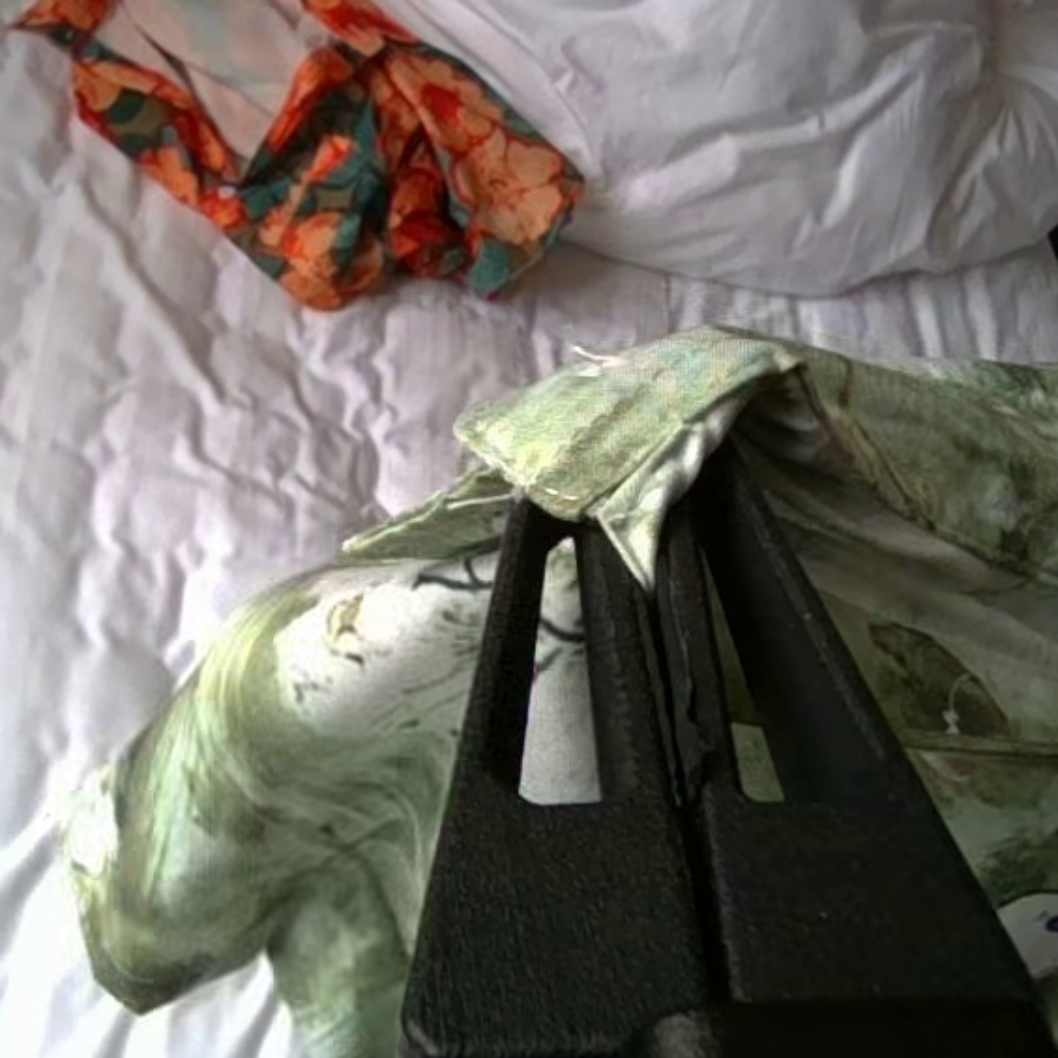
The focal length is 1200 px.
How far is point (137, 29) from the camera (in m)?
0.944
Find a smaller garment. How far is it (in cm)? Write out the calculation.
Location: (401, 178)
Edges: (205, 214), (377, 7)
Size in pixels = √((377 - 205)² + (214 - 7)²) = 269 px
Physical size ≈ 21.0 cm
Distance = focal length · physical size / size in pixels = 1200 · 21.0 / 269 = 93.7 cm
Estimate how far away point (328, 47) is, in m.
0.870
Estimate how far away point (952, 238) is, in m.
1.102
